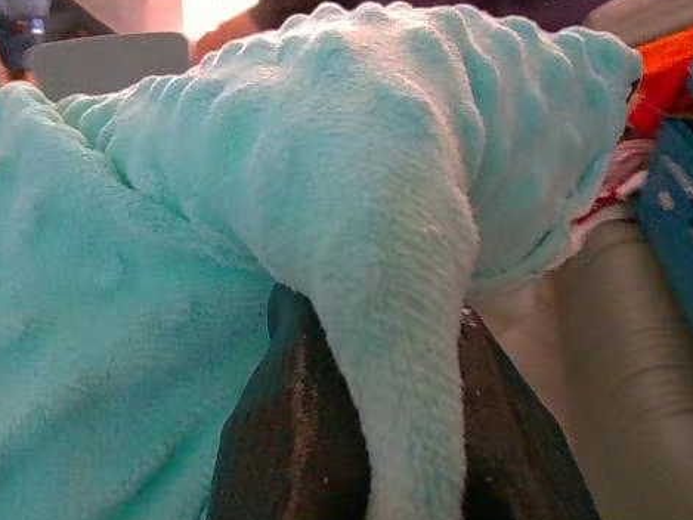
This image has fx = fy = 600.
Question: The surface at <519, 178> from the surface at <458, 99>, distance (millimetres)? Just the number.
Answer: 35

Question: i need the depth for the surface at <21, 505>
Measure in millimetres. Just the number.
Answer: 86

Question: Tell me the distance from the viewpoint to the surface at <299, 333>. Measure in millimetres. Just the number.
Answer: 65

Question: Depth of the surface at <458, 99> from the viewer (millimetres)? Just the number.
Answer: 92

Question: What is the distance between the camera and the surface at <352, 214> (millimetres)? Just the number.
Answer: 64

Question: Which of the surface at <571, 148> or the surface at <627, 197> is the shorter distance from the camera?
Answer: surface at <571, 148>

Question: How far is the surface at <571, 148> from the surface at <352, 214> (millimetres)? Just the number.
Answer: 92

